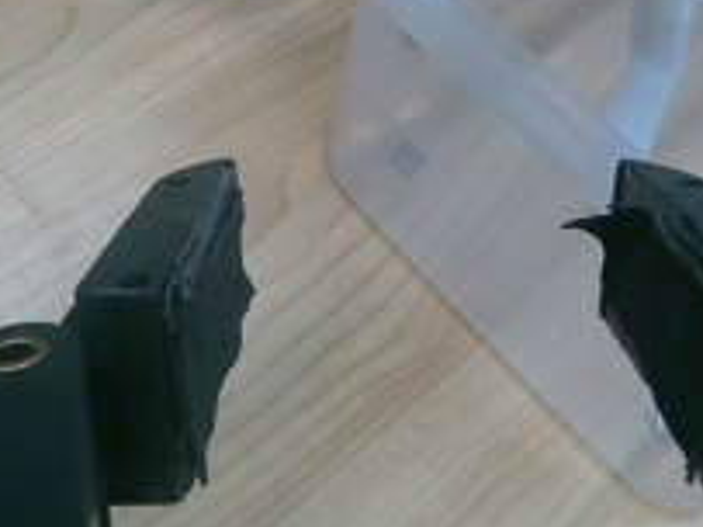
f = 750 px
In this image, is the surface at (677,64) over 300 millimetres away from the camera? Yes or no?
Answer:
No
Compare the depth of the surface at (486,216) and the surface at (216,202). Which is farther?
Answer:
surface at (486,216)
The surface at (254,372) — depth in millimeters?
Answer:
220
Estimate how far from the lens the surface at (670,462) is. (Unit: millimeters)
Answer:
228
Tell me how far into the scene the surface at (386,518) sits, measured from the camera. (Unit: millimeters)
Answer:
209
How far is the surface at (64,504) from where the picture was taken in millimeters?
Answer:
57
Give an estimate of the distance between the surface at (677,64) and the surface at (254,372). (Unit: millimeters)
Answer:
139
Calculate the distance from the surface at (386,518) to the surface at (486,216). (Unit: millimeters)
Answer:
88
